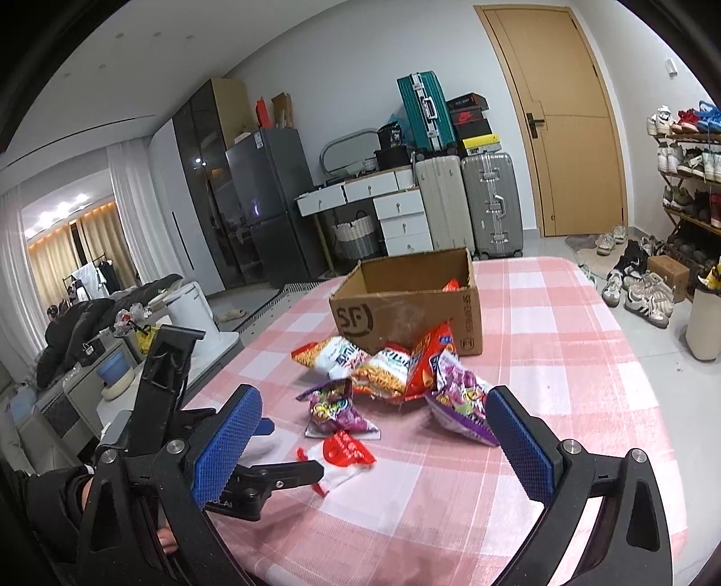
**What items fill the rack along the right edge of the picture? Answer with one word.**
Shoes

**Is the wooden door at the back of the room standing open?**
No, it's closed.

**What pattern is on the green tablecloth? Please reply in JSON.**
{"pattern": "checked", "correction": "the tablecloth is pink and white, not green"}

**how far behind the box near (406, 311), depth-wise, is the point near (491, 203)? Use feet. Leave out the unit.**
5

